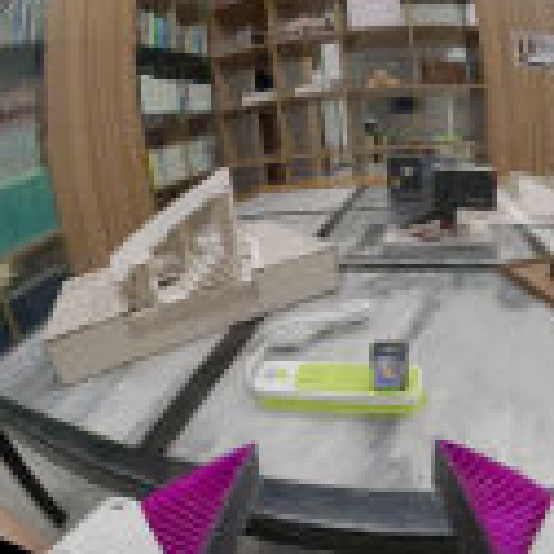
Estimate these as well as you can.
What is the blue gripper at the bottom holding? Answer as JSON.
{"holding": null, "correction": "The gripper's pads are magenta, not blue, and nothing is between them."}
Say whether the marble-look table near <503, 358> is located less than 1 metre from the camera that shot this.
yep
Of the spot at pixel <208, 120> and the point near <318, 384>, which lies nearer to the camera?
the point near <318, 384>
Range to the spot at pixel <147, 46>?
2.16 metres
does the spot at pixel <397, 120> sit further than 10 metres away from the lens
nope
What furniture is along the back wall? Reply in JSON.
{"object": "wooden shelving unit"}
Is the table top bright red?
No, it's pale with grey marbling.
